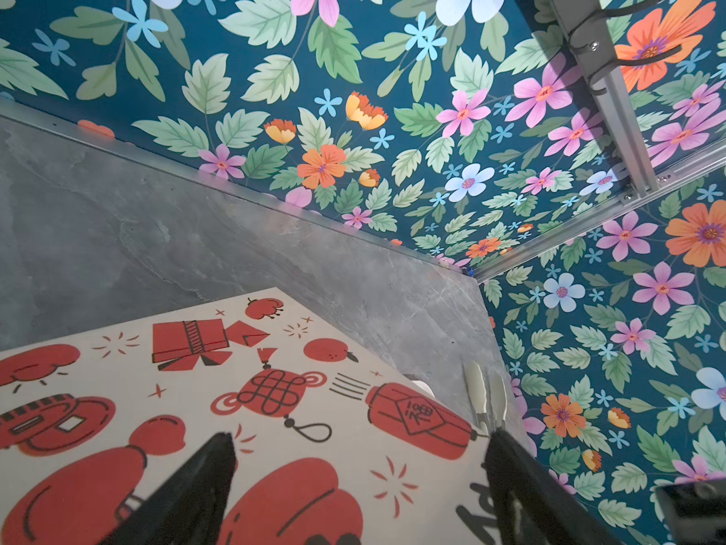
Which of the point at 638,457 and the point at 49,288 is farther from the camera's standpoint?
the point at 638,457

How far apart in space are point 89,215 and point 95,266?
0.05m

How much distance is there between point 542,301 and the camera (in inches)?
30.16

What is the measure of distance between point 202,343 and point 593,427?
79.7 centimetres

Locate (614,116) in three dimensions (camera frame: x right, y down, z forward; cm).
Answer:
(35.0, -20.3, 42.4)

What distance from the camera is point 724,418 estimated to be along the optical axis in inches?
20.57

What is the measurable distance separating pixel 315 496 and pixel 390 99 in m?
0.40

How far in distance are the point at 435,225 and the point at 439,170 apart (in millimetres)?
149

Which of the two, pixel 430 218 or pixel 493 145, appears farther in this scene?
pixel 430 218

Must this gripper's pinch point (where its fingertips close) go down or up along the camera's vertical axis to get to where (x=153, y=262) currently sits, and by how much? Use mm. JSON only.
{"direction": "up", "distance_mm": 62}

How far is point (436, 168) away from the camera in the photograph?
0.51 meters

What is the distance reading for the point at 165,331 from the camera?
0.804ft

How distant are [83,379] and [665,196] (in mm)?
929

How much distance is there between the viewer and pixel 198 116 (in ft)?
1.19

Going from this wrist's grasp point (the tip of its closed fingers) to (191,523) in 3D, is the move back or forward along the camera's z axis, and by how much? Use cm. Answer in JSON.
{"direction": "back", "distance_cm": 2.7}

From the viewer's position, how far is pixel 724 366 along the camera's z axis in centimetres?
53.1

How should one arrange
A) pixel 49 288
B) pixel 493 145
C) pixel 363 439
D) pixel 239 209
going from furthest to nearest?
pixel 493 145 → pixel 239 209 → pixel 49 288 → pixel 363 439

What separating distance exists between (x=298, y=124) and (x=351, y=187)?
13.8 cm

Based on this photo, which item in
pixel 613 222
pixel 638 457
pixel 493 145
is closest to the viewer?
pixel 493 145

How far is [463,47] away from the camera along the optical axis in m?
0.35

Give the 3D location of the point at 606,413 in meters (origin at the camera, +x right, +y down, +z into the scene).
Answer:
(0.518, 0.279, 0.641)

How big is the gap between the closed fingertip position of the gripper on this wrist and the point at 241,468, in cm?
8.5

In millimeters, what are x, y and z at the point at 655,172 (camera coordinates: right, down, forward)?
(589, -187, 612)

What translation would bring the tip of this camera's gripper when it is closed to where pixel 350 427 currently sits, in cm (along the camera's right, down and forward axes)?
(-0.7, 3.3, 8.5)

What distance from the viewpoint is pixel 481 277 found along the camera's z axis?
87.7 cm

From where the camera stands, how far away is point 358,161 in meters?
0.47
